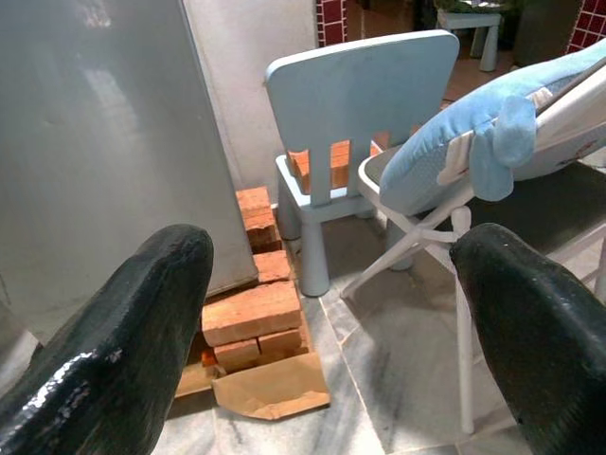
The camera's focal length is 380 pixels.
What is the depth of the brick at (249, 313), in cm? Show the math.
Actual span ≈ 9.8 cm
Endpoints: (244, 291), (255, 336)
Apparent span = √((255 − 244)² + (336 − 291)²) = 46 px
Distance from the camera = focal length × actual span ÷ apparent span = 380 × 9.8 ÷ 46 = 81.0 cm
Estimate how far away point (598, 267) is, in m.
0.835
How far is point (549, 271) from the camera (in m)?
0.071
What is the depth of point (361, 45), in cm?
66.8
